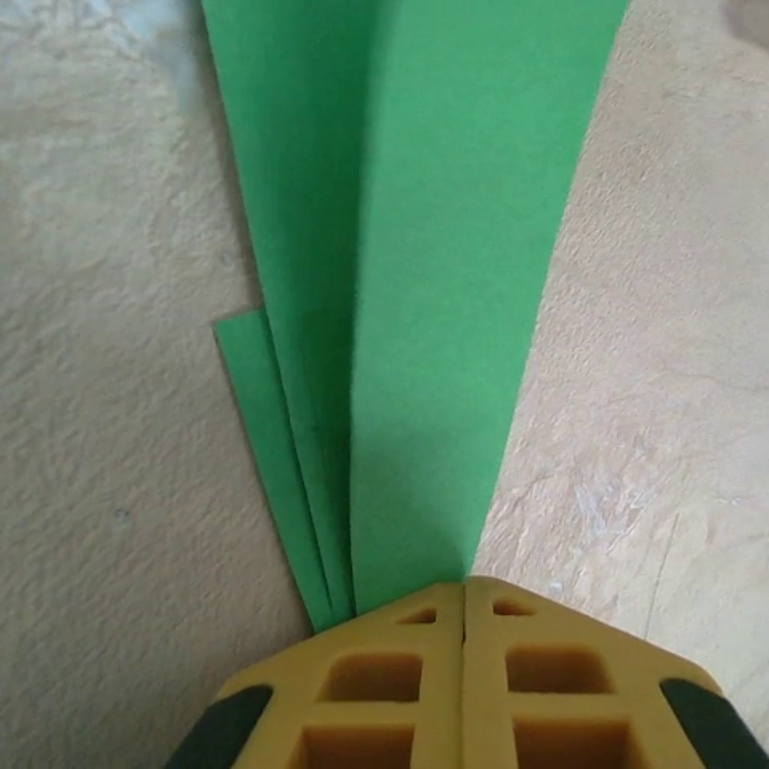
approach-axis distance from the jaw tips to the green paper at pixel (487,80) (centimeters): 2.6
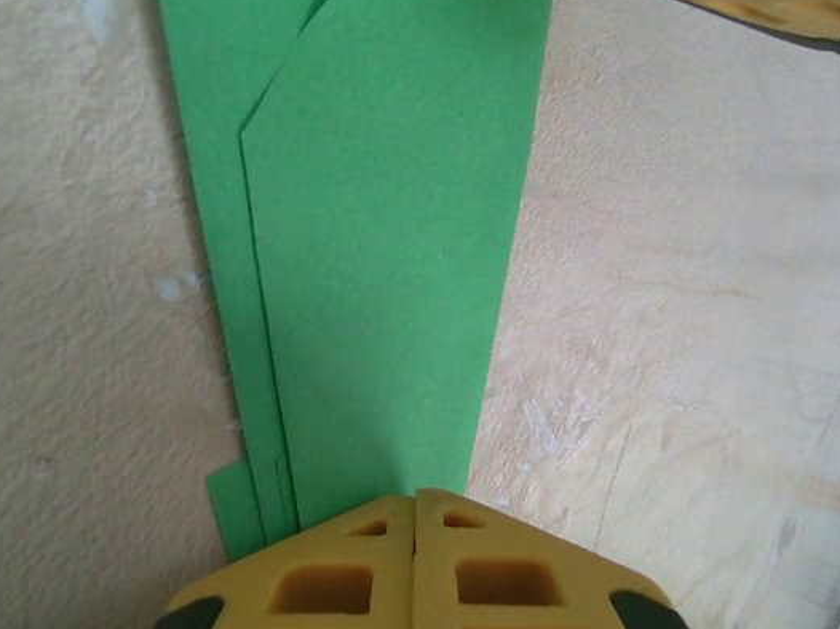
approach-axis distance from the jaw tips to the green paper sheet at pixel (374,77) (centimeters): 1.5
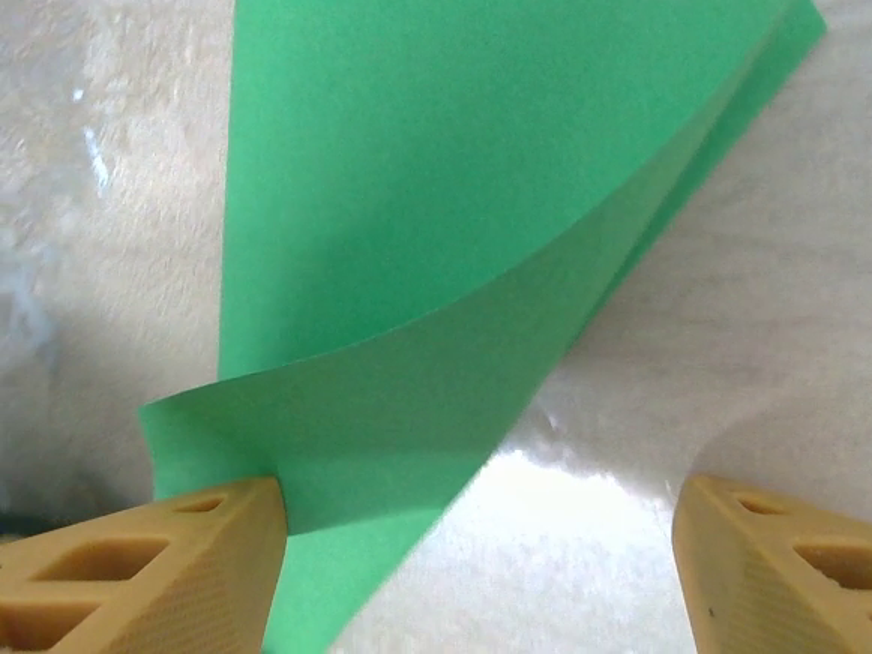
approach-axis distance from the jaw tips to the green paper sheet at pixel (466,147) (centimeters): 1.9
